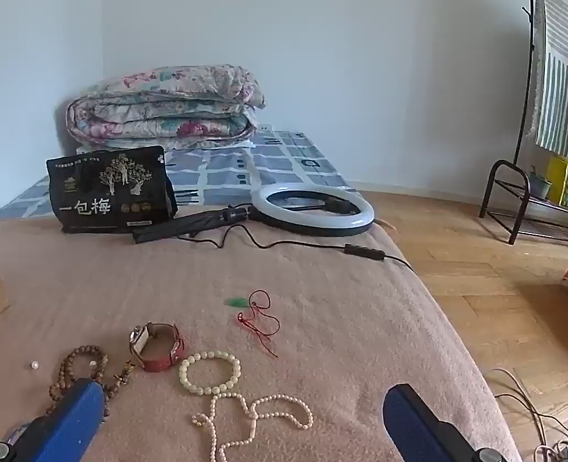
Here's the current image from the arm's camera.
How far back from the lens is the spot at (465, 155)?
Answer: The camera is 186.2 centimeters from the spot at (465, 155).
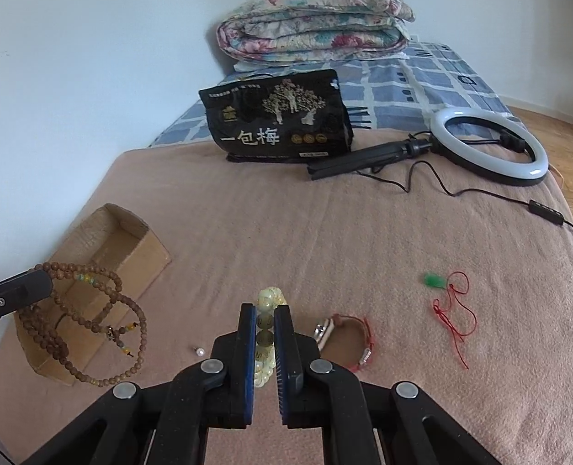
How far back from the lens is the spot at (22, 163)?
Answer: The camera is 37.9 centimeters from the spot at (22, 163).
